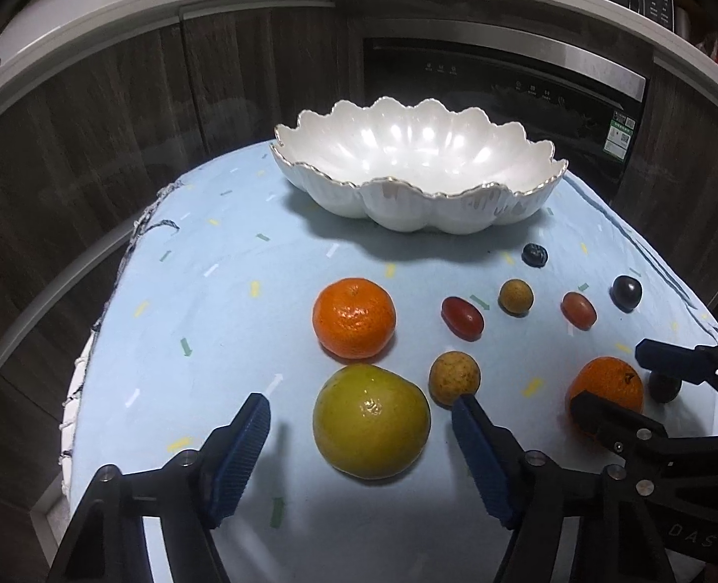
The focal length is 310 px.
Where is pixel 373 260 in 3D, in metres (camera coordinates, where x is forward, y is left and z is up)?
(0.223, -0.010, 0.022)

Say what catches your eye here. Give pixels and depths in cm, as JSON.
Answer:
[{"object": "yellow-green citrus", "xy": [370, 422], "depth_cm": 9.8}, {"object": "white scalloped bowl", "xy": [523, 199], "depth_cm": 18.6}, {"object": "cloth", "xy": [215, 298], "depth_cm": 20.0}, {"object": "blueberry", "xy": [534, 255], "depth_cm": 21.2}]

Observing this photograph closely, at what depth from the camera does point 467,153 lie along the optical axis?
34.2 centimetres

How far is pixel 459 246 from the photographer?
234mm

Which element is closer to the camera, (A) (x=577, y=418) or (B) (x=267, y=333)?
(A) (x=577, y=418)

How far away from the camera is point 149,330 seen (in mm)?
179

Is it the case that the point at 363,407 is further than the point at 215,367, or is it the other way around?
the point at 215,367

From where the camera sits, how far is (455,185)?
0.979 feet

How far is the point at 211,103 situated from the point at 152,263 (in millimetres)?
375

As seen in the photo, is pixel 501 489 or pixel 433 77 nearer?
pixel 501 489

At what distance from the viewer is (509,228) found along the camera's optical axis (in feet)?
0.826

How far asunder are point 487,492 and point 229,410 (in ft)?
0.425

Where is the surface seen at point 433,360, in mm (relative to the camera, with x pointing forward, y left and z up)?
(163, -41, -38)

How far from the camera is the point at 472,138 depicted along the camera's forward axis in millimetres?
339

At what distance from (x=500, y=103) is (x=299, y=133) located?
0.413 metres

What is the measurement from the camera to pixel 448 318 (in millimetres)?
174

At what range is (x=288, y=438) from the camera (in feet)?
0.436
